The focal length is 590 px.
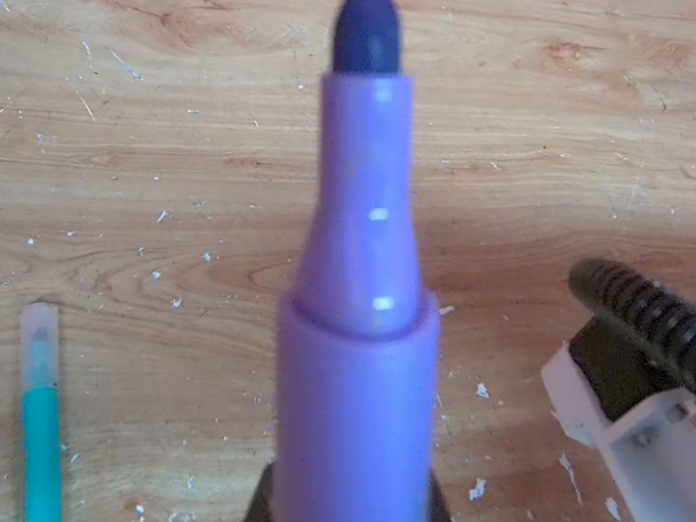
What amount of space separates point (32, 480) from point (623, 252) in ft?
1.149

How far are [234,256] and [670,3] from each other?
1.591ft

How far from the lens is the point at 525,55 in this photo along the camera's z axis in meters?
0.458

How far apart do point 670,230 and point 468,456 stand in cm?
22.0

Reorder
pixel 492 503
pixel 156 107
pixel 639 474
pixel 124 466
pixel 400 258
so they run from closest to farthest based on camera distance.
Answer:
pixel 400 258, pixel 639 474, pixel 124 466, pixel 492 503, pixel 156 107

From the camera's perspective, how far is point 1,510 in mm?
255

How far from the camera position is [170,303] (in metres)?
0.306

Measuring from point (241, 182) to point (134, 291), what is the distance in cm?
8.3

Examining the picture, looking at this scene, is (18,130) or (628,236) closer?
(18,130)

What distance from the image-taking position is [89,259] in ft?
0.996

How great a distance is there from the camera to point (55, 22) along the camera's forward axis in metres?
0.355

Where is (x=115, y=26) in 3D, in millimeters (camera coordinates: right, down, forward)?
(-152, -144, 366)

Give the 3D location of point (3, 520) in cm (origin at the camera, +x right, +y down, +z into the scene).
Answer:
(-13.8, 9.4, 25.4)

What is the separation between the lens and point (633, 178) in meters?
0.430

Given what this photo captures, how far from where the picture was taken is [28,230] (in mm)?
300

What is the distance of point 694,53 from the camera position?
1.705ft

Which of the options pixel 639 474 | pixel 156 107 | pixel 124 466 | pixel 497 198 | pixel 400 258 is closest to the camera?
pixel 400 258

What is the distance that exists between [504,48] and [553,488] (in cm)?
29.5

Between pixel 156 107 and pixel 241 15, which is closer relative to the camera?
pixel 156 107

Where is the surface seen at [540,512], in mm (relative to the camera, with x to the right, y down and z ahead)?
(93, 110, 316)

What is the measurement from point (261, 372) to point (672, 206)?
0.312 meters

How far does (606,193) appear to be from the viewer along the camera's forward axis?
1.370ft
